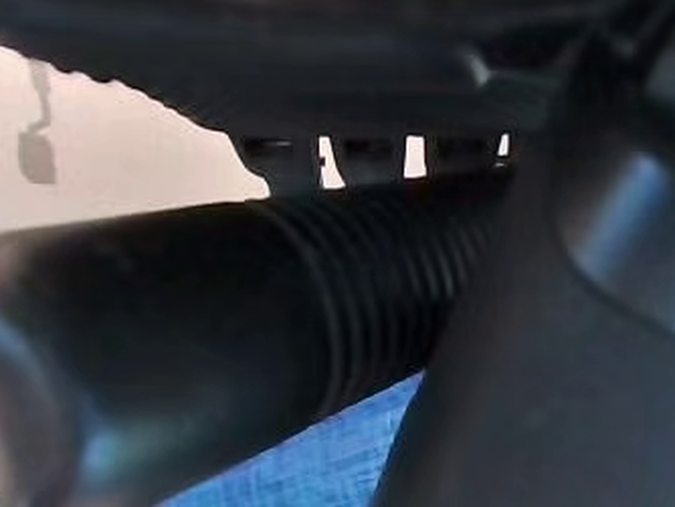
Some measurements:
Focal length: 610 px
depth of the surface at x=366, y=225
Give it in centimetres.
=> 8.1 cm.
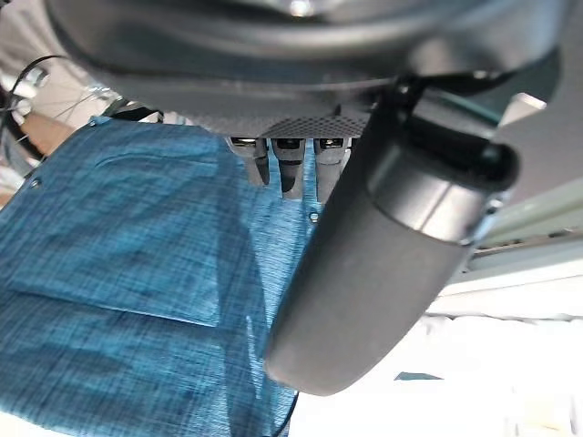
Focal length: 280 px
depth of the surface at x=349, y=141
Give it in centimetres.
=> 11.6 cm.
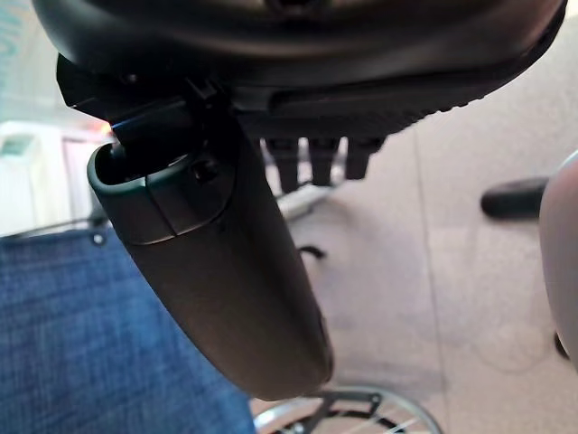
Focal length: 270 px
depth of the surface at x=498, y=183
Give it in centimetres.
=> 56.6 cm.
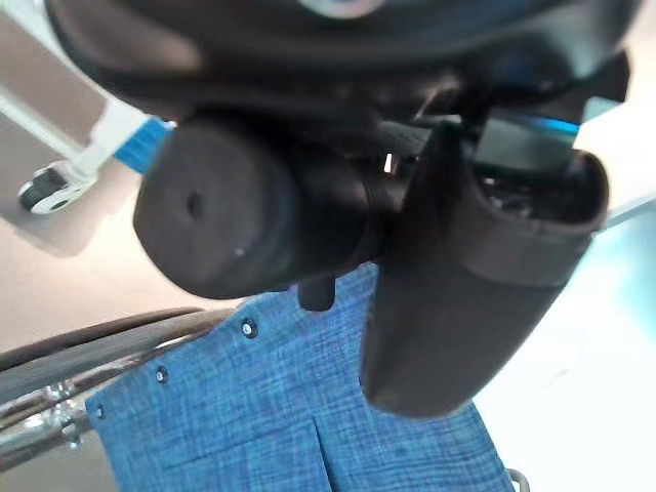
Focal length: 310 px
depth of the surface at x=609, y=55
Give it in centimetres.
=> 4.6 cm.
